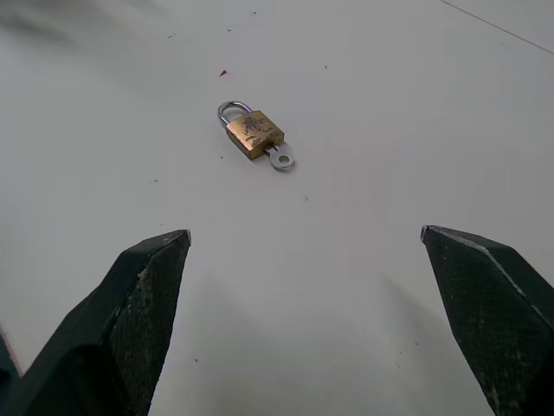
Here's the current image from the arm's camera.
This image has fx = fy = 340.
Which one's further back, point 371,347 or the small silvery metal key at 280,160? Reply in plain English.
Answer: The small silvery metal key at 280,160 is farther.
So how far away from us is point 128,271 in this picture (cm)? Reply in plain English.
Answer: 6.9cm from the camera.
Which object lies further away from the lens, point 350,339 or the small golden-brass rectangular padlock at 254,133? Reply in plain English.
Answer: That would be the small golden-brass rectangular padlock at 254,133.
